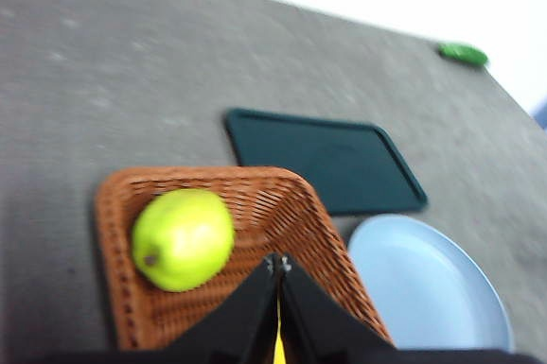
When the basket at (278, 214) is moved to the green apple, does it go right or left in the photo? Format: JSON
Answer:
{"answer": "left"}
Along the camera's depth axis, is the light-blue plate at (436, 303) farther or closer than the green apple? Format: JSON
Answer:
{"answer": "farther"}
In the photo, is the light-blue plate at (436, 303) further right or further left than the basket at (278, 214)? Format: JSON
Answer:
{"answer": "right"}
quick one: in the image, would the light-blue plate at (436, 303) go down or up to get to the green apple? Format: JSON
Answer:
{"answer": "up"}
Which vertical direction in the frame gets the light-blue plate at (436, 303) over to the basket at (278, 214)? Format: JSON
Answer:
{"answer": "up"}
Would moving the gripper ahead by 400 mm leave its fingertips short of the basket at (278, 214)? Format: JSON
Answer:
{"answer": false}
